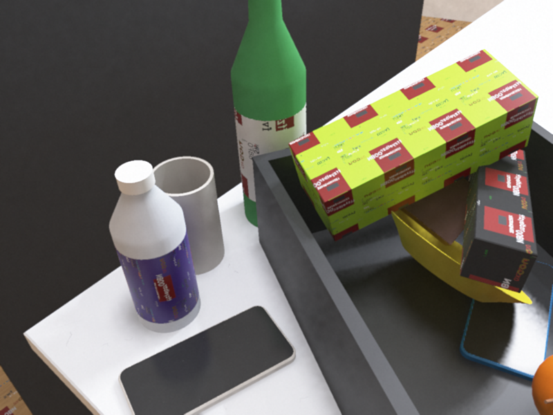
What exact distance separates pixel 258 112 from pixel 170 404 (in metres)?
0.282

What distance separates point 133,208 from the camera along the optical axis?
0.441 meters

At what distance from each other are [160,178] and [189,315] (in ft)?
0.472

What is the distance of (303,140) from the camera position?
1.594 feet

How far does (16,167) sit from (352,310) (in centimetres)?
55.0

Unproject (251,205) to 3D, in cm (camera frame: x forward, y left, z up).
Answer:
(62.1, 2.9, 0.2)

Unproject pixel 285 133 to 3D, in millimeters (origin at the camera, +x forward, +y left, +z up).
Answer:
(548, -10, 76)

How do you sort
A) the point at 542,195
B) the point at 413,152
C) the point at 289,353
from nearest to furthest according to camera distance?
1. the point at 413,152
2. the point at 289,353
3. the point at 542,195

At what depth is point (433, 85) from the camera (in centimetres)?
48.7

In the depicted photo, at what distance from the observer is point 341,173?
0.456 m

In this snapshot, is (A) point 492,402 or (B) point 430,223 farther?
(B) point 430,223

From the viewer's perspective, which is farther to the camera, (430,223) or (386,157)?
(430,223)

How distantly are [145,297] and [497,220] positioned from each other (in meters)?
0.311

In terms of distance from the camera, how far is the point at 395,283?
559 mm

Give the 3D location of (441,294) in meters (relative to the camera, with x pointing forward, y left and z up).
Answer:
(0.545, -0.168, -0.089)

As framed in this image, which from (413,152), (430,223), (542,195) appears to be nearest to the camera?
(413,152)

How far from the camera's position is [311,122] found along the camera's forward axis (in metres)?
1.247

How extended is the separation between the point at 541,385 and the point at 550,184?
0.243 m

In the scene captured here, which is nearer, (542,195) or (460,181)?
(460,181)

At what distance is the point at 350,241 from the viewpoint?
609 millimetres

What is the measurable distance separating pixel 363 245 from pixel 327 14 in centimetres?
68.9

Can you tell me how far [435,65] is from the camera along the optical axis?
94.0 centimetres

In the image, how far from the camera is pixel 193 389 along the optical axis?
46.9 centimetres
